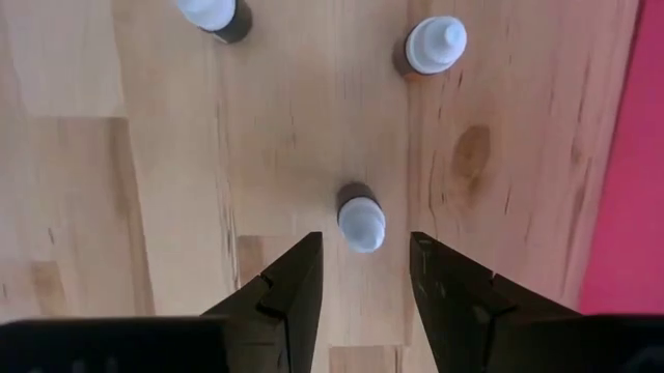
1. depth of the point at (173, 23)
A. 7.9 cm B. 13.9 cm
B
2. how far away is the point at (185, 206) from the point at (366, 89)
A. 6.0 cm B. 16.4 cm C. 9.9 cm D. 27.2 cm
C
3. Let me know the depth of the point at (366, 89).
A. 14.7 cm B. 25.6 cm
A
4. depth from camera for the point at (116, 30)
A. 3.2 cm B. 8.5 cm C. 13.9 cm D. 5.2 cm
C
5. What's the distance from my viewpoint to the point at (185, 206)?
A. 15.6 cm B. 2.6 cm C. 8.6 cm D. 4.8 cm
A
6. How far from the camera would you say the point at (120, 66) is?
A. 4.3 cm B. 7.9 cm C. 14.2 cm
C
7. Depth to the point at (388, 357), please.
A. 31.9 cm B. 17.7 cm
B
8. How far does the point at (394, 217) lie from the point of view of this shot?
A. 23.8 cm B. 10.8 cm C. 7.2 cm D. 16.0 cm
D
